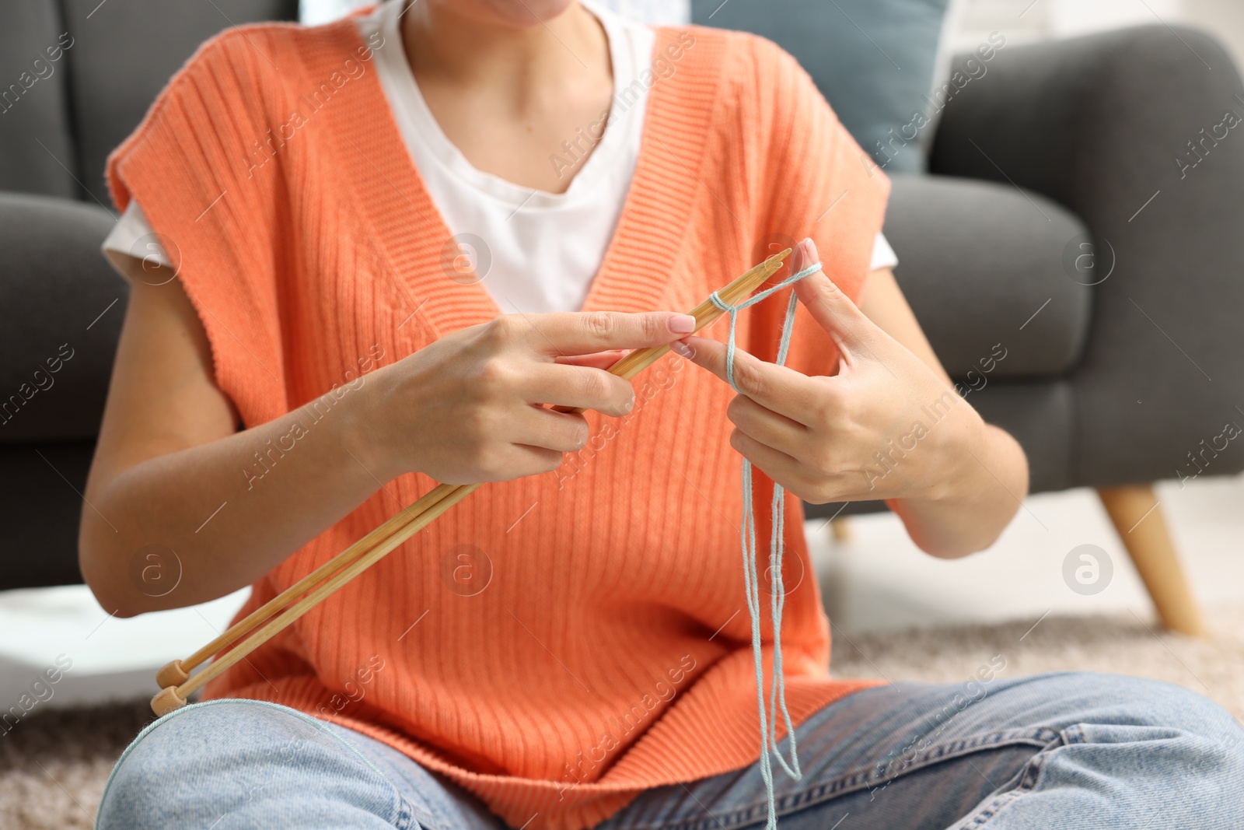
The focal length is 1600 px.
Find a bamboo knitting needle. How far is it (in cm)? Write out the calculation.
Position in the image: (386, 537)
Endpoints: (152, 705), (789, 253)
Size in the image = sqrt((789 - 152)^2 + (705 - 253)^2) = 781 px
Actual size: about 33.0 cm
Distance = focal length * actual size / size in the image = 1600 * 33.0 / 781 = 67.6 cm
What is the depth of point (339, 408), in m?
0.681
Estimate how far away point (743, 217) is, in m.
0.784
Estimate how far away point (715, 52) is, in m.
0.815
